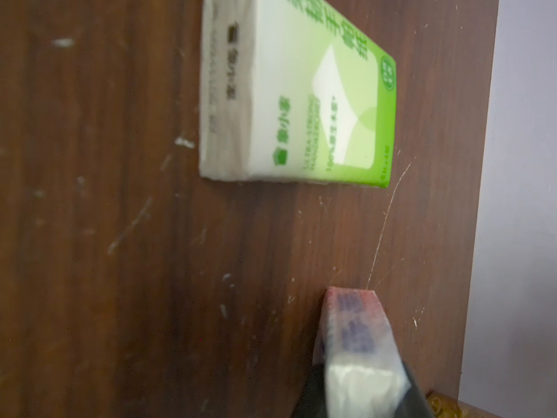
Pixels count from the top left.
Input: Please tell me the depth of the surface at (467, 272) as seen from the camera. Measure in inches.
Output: 13.6 inches
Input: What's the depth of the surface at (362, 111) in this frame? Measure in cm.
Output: 10.1 centimeters
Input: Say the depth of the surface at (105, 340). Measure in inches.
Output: 3.4 inches
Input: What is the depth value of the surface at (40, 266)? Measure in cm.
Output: 7.7 centimeters
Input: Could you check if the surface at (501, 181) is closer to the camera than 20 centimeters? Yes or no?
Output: no
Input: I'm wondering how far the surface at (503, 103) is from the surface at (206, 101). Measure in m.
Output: 0.437 meters
